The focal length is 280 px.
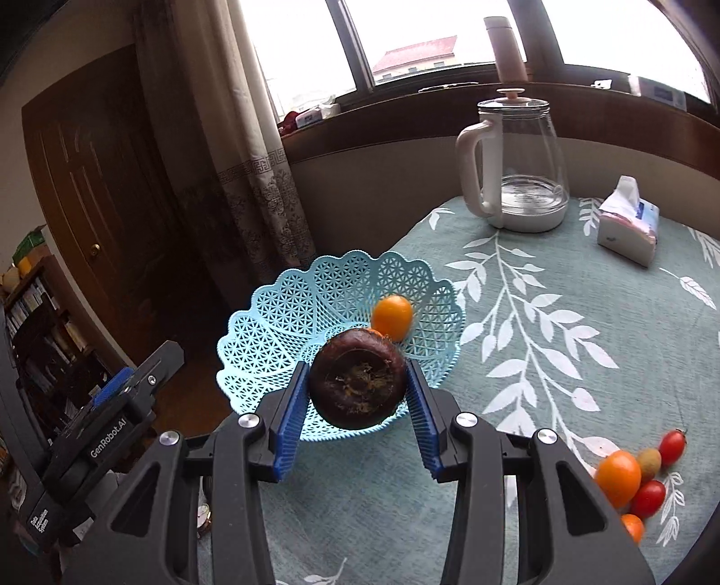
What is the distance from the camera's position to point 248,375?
23.3 cm

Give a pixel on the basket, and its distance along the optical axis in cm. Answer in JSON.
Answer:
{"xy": [279, 342], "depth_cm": 28.5}

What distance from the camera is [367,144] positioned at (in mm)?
684

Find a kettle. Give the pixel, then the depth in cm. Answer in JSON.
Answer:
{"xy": [518, 167], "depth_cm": 31.4}

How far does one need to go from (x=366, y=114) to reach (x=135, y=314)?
5.302 feet

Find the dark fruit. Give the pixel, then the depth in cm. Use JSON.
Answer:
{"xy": [358, 378], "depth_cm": 10.7}

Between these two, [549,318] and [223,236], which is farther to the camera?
[223,236]

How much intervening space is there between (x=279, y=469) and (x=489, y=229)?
413 mm

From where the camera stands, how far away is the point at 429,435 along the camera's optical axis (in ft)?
0.242

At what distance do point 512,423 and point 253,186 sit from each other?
1036 millimetres

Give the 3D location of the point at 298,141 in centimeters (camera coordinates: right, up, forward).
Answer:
(-20.2, 52.7, 82.1)

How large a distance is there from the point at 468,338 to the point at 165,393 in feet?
5.941

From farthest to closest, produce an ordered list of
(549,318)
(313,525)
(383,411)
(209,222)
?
1. (209,222)
2. (549,318)
3. (313,525)
4. (383,411)

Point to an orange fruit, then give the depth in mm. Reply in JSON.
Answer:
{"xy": [393, 317], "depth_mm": 246}

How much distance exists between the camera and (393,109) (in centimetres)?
56.8

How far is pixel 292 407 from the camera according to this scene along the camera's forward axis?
0.088 metres

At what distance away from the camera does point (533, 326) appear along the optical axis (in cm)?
22.7

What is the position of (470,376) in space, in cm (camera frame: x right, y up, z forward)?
(9.6, -6.8, 21.6)

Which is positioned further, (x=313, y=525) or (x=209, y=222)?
(x=209, y=222)

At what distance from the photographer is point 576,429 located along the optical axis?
0.142m

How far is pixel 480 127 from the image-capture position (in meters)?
0.278
